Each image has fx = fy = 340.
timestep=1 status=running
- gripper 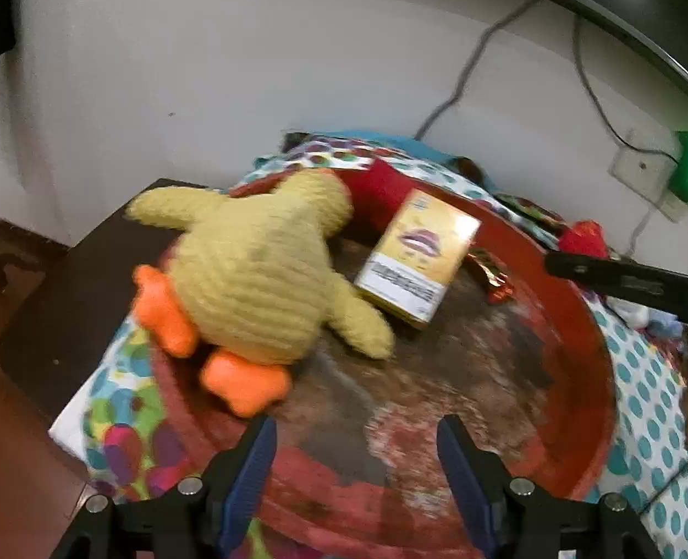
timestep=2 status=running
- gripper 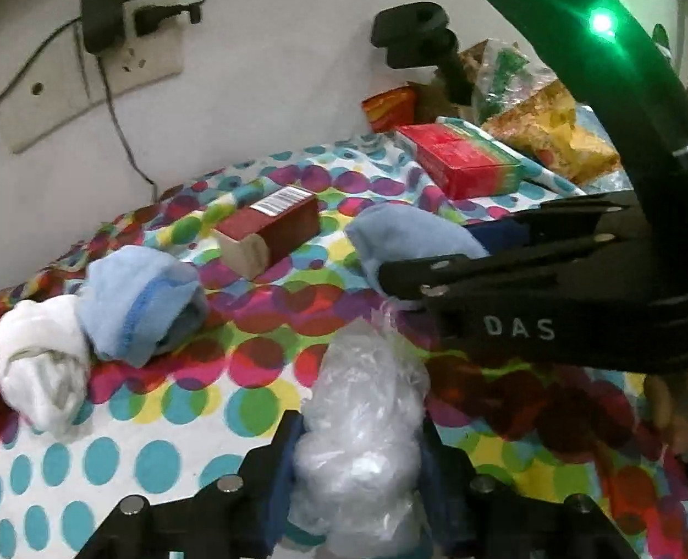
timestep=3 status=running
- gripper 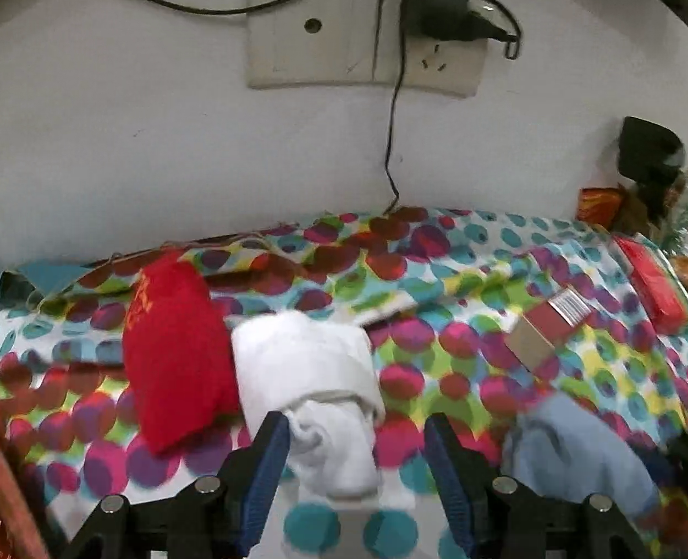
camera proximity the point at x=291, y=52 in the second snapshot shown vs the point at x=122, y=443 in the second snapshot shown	the point at x=122, y=443 in the second snapshot shown
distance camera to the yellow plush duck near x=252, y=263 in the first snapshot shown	14.1 centimetres
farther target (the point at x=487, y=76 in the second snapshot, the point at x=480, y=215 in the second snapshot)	the point at x=487, y=76 in the second snapshot
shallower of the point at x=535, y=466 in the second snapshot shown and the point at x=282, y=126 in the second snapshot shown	the point at x=535, y=466 in the second snapshot shown
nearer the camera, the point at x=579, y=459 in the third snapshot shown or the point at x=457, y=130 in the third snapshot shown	the point at x=579, y=459 in the third snapshot shown
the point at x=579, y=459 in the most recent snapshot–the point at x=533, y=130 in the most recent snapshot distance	27.8 centimetres
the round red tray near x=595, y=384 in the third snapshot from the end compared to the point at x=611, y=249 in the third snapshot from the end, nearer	the round red tray near x=595, y=384 in the third snapshot from the end
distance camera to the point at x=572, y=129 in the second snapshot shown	25.5 centimetres
